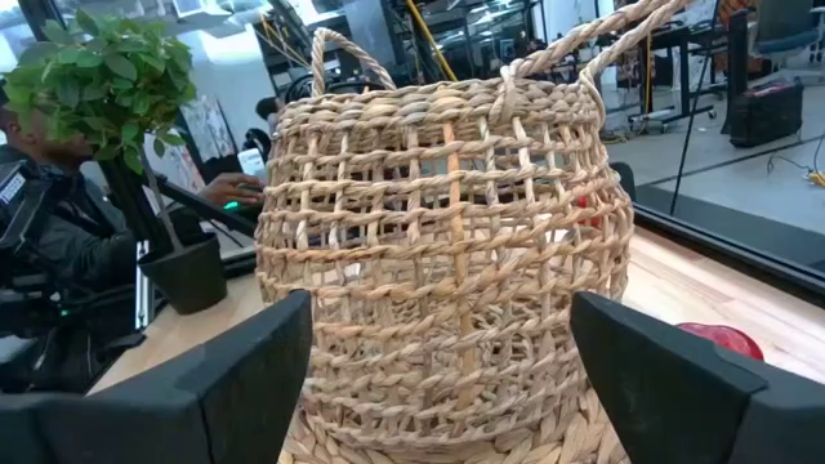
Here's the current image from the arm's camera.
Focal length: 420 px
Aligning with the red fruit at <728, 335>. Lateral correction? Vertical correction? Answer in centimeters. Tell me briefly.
Go 18.9 cm right and 9.4 cm down.
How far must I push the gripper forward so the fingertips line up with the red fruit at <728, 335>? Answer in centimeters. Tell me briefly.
Roughly 12.4 cm.
